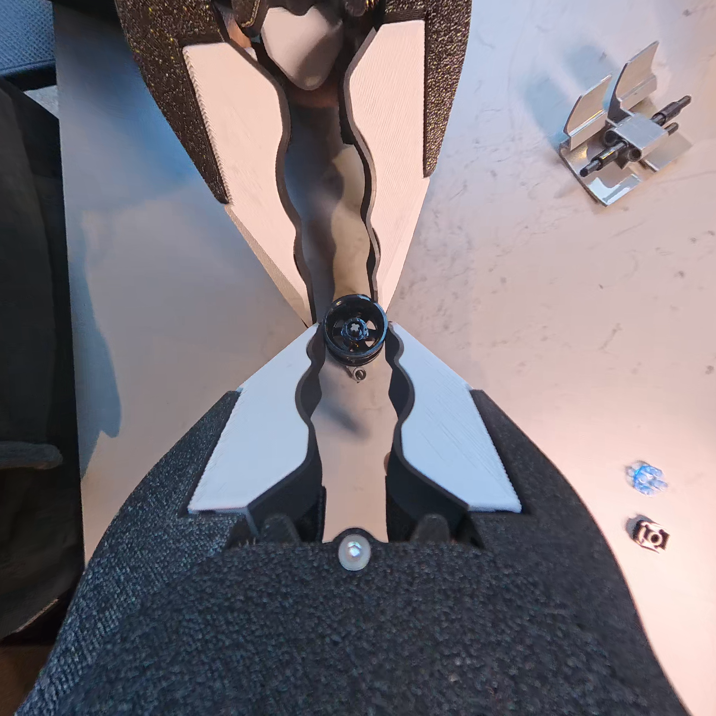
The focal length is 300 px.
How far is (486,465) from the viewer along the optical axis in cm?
7.1

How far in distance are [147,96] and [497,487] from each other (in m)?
0.265

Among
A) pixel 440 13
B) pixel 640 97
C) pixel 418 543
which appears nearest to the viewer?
pixel 418 543

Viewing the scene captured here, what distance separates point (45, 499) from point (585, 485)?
296 mm

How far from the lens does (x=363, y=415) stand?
172 millimetres

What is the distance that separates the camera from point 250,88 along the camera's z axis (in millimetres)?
91

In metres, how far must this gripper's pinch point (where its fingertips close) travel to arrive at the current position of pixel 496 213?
0.104

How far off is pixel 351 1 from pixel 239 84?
1.51 inches

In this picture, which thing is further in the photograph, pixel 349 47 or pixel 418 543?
pixel 349 47

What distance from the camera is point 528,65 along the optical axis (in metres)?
0.170

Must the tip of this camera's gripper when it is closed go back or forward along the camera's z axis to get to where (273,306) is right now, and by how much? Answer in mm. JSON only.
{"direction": "forward", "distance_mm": 21}

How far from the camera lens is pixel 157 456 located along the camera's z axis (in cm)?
17.5

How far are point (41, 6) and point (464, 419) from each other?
1.465ft

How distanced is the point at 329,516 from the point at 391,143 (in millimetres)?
180

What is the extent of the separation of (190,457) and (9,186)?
20.2cm

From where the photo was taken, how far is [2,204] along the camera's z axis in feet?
0.503

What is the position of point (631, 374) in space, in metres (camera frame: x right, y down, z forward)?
(0.151, 0.009, 0.166)

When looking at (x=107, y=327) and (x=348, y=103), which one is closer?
(x=348, y=103)

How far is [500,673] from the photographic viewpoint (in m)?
0.040

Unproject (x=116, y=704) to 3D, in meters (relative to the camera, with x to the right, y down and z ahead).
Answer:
(-0.030, 0.043, 0.037)

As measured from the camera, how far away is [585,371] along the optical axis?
6.58 inches

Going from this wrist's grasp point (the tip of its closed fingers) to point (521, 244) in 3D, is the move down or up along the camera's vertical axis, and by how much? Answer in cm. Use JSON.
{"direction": "up", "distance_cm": 4.9}

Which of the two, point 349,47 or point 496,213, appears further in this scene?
point 496,213

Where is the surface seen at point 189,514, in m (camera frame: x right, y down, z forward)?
(-0.034, 0.032, 0.061)

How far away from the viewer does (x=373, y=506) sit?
0.171 metres

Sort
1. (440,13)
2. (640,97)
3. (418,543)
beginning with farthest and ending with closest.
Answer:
1. (640,97)
2. (440,13)
3. (418,543)

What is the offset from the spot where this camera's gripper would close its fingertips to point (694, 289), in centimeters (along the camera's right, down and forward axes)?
(18.5, -2.3, 1.3)
